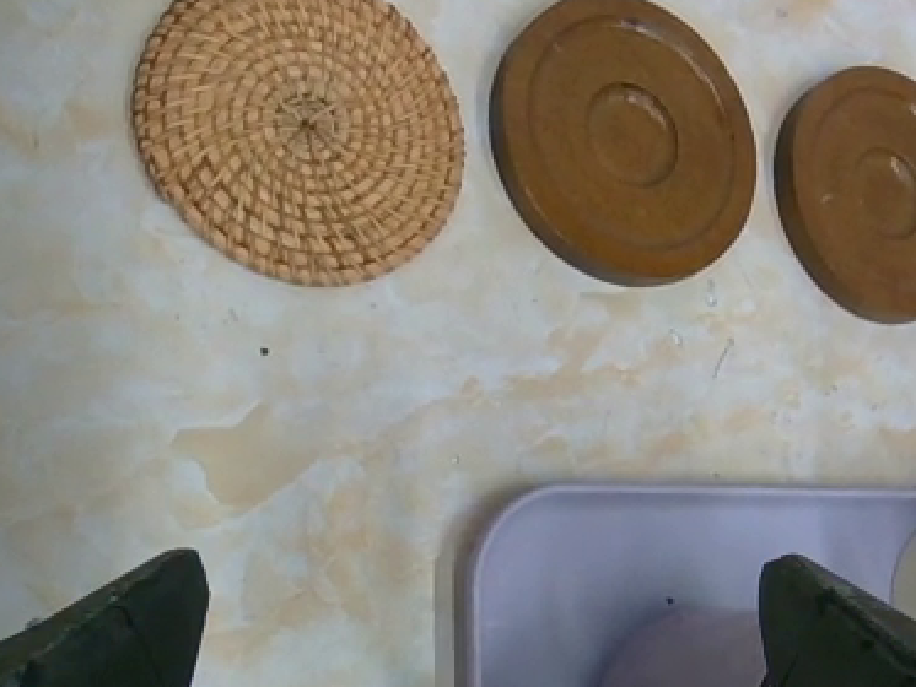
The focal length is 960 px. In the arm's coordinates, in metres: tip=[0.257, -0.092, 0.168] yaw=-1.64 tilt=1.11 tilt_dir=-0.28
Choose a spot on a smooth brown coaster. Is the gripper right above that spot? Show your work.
Smooth brown coaster: pixel (882, 195)
Spot straight below the gripper: (290, 608)
Offset right in the picture ≈ 0.239 m
Offset up in the picture ≈ 0.174 m
Picture right, in the arm's axes = (cos(yaw), sin(yaw)) = (cos(-1.64), sin(-1.64)) = (-0.069, -0.998)
Picture up, in the arm's axes = (-sin(yaw), cos(yaw)) = (0.998, -0.069)
Move = offset right · picture right + offset up · picture up = 0.239 · (-0.069, -0.998) + 0.174 · (0.998, -0.069) = (0.157, -0.251) m
Target = tip + move = (0.257, -0.092) + (0.157, -0.251) = (0.414, -0.343) m
Length of the move = √(0.157² + (-0.251)²) = 0.296 m
Lined up (within 0.02 m)? 0.296 ≥ 0.02, so no
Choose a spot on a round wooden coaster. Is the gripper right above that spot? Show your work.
Round wooden coaster: pixel (620, 116)
Spot straight below the gripper: (290, 608)
Offset right in the picture ≈ 0.110 m
Offset up in the picture ≈ 0.179 m
Picture right, in the arm's axes = (cos(yaw), sin(yaw)) = (cos(-1.64), sin(-1.64)) = (-0.069, -0.998)
Picture up, in the arm's axes = (-sin(yaw), cos(yaw)) = (0.998, -0.069)
Move = offset right · picture right + offset up · picture up = 0.110 · (-0.069, -0.998) + 0.179 · (0.998, -0.069) = (0.171, -0.122) m
Target = tip + move = (0.257, -0.092) + (0.171, -0.122) = (0.428, -0.214) m
Length of the move = √(0.171² + (-0.122)²) = 0.210 m
Lined up (within 0.02 m)? 0.210 ≥ 0.02, so no
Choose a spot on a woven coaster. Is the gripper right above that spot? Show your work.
Woven coaster: pixel (298, 123)
Spot straight below the gripper: (290, 608)
Offset right in the picture ≈ -0.006 m
Offset up in the picture ≈ 0.151 m
Picture right, in the arm's axes = (cos(yaw), sin(yaw)) = (cos(-1.64), sin(-1.64)) = (-0.069, -0.998)
Picture up, in the arm's axes = (-sin(yaw), cos(yaw)) = (0.998, -0.069)
Move = offset right · picture right + offset up · picture up = -0.006 · (-0.069, -0.998) + 0.151 · (0.998, -0.069) = (0.151, -0.004) m
Target = tip + move = (0.257, -0.092) + (0.151, -0.004) = (0.408, -0.096) m
Length of the move = √(0.151² + (-0.004)²) = 0.151 m
Lined up (within 0.02 m)? 0.151 ≥ 0.02, so no
